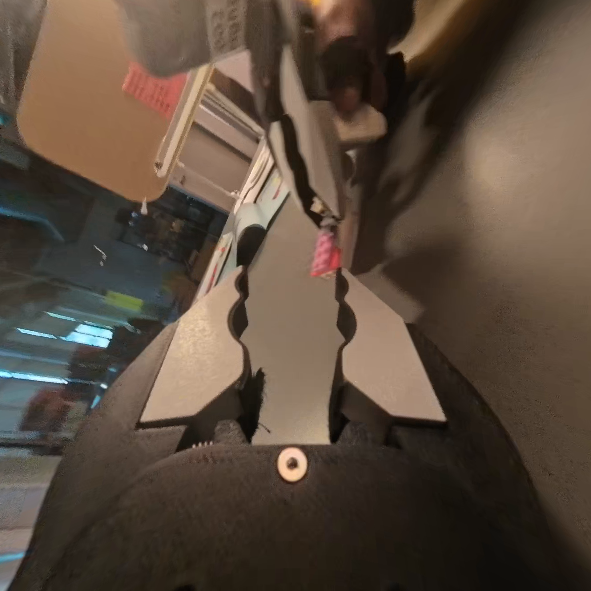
Determine the additional camera distance of the tan board at [88, 110] over the build at [325, 253]. [centimeters]
Answer:
About 24.4 centimeters
I want to know how far point [372, 17] is from the camera. [centimeters]
Answer:
About 16.1 centimeters
Who is nearer to the camera, the blurred person at [349, 82] or the red studded plate at [154, 93]?
Answer:
The blurred person
Where along the depth axis is point [484, 222], counting from the camera? [centimeters]
Answer:
About 11.2 centimeters
